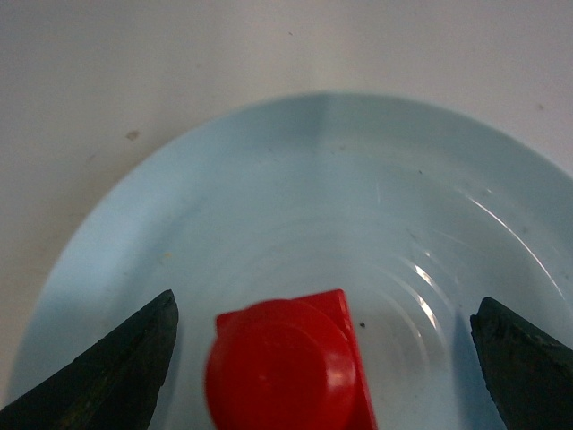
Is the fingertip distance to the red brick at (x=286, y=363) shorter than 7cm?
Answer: yes
